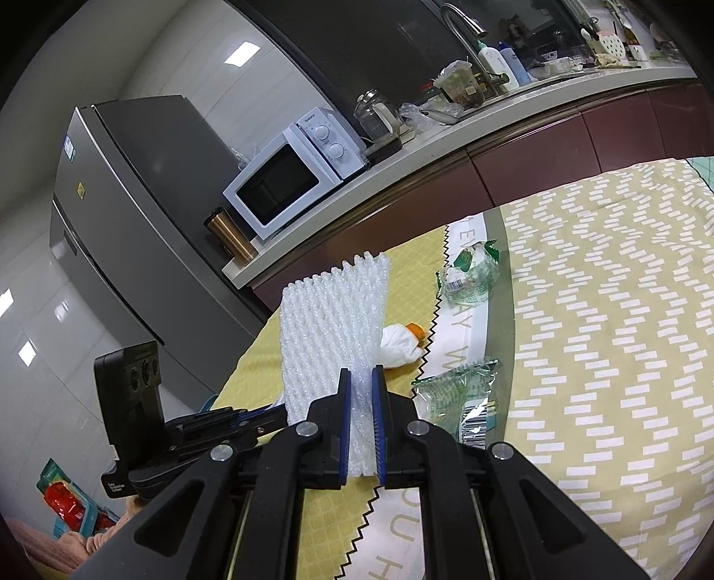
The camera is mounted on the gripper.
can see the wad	Yep
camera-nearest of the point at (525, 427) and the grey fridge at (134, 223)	The point at (525, 427)
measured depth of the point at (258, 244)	893mm
